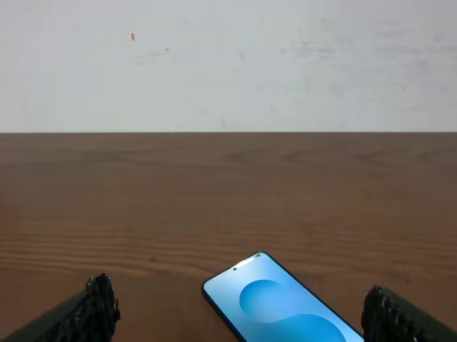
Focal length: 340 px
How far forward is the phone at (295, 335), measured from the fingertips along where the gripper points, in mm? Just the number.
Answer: 112
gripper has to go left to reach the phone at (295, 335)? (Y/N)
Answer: N
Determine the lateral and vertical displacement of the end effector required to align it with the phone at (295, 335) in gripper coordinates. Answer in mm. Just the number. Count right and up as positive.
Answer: (44, -146)
